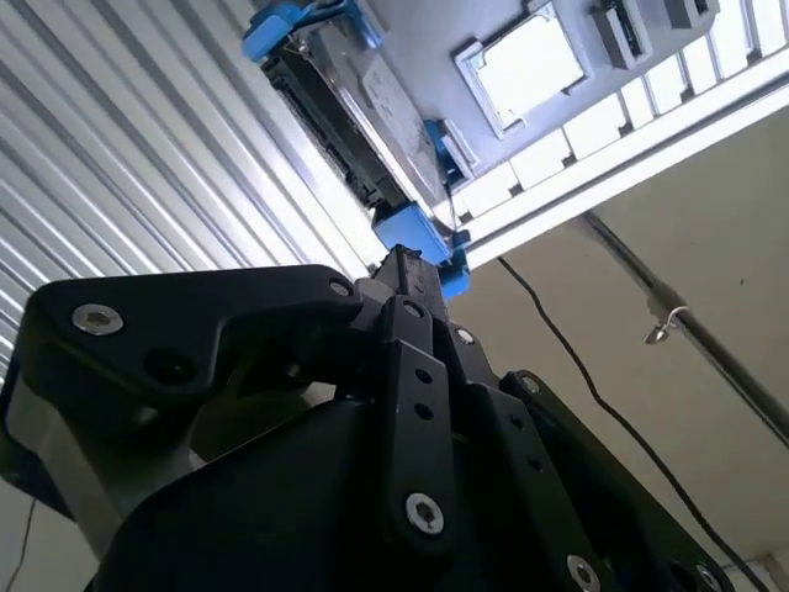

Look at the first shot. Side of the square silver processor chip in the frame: right.
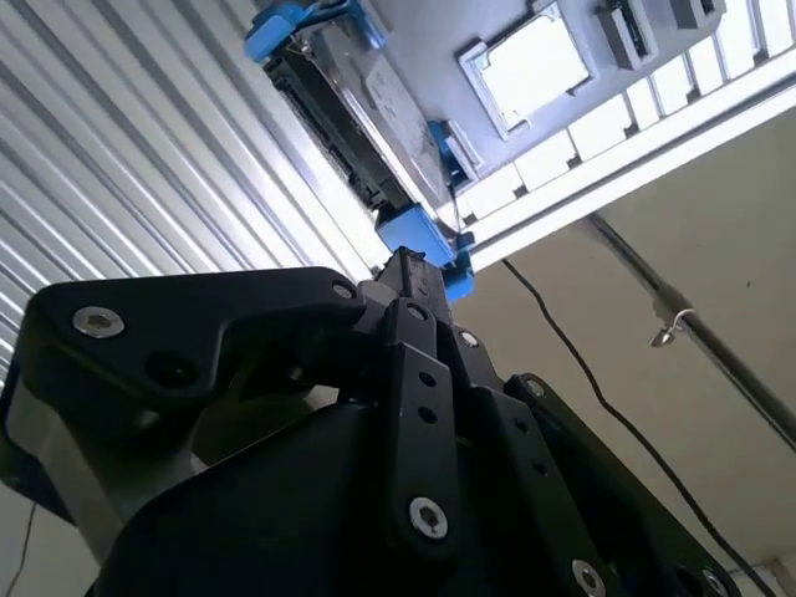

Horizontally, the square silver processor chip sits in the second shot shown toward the right.
